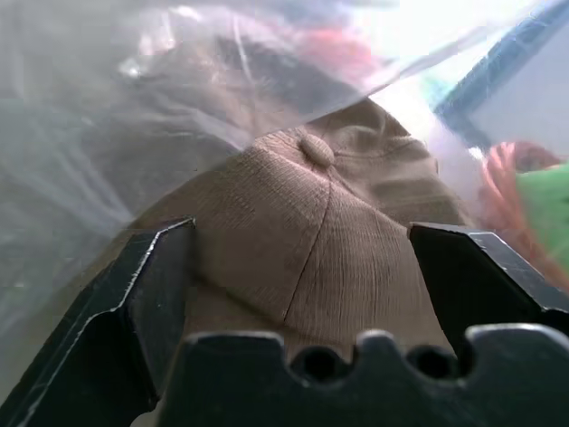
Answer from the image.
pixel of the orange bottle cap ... no orange bottle cap in this image
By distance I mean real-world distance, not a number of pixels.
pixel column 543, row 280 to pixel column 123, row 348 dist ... 3.2 inches
